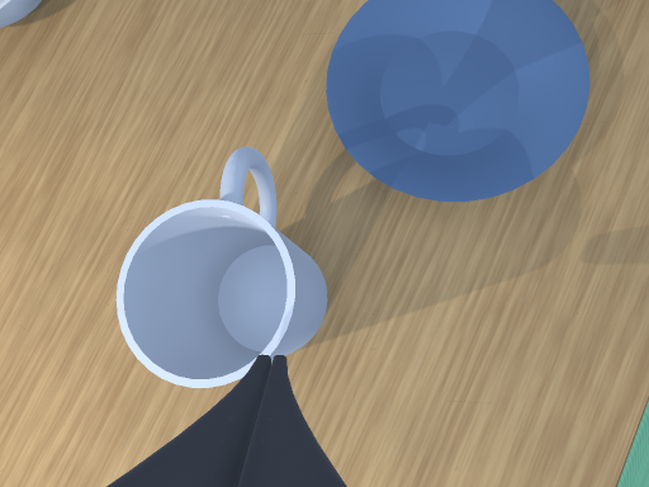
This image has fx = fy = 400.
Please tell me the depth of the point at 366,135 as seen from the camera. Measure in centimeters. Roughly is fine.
Around 24 centimeters

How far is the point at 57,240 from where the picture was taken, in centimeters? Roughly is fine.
Around 27 centimeters

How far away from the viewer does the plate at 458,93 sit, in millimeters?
Around 248 millimeters

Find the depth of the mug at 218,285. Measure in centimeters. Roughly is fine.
Around 24 centimeters

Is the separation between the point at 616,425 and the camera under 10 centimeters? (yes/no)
No

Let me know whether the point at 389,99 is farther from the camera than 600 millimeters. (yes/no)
No

